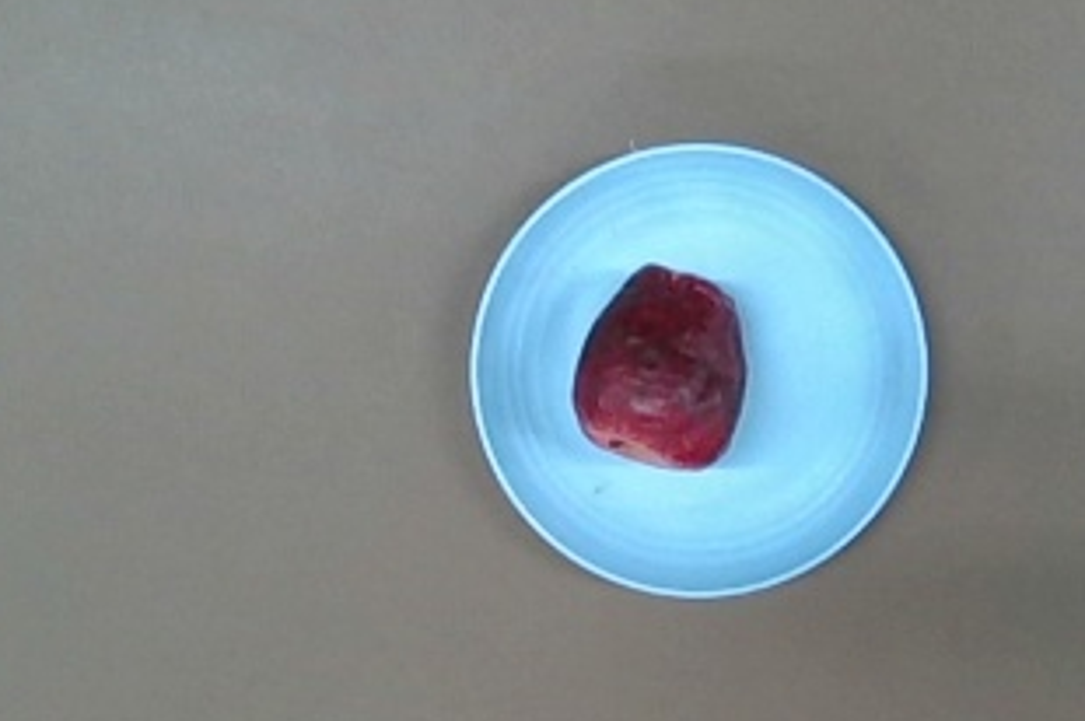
Question: Which is shorter in length in real life, the dark red apple or the blue plate at pixel [813, 460]?
Answer: dark red apple

Question: For the blue plate at pixel [813, 460] to reach the location of the dark red apple at pixel [659, 369], what distances along the camera's left/right, up/down and forward/back are needed? Report lengths in m. Use signs: + is right and down and forward.
Answer: (-0.067, -0.038, -0.081)

